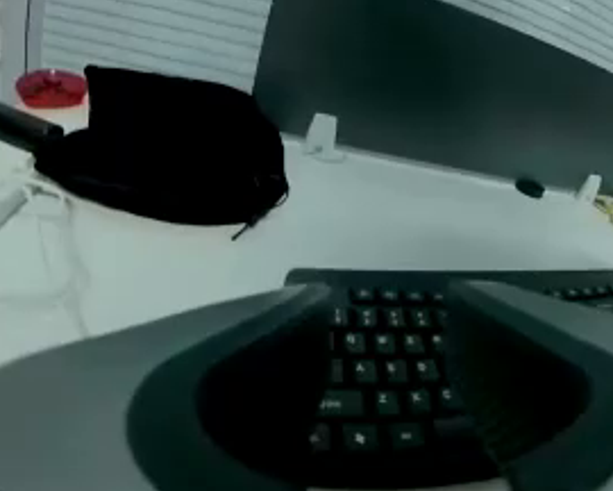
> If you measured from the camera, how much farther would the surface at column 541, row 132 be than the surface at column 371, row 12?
Measured from the camera, the surface at column 541, row 132 sits behind the surface at column 371, row 12 by 10.1 centimeters.
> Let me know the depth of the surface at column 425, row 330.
The depth of the surface at column 425, row 330 is 23.2 centimeters.
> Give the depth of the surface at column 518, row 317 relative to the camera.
The z-distance from the camera to the surface at column 518, row 317 is 6.9 centimeters.
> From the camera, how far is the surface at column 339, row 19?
Seen from the camera, the surface at column 339, row 19 lies at a depth of 35.0 centimeters.
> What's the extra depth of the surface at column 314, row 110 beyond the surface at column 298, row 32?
Behind the surface at column 298, row 32, at a greater camera distance, sits the surface at column 314, row 110, by 6.5 centimeters.
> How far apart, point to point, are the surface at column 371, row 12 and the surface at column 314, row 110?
The 3D distance between the surface at column 371, row 12 and the surface at column 314, row 110 comes to 14.8 centimeters.
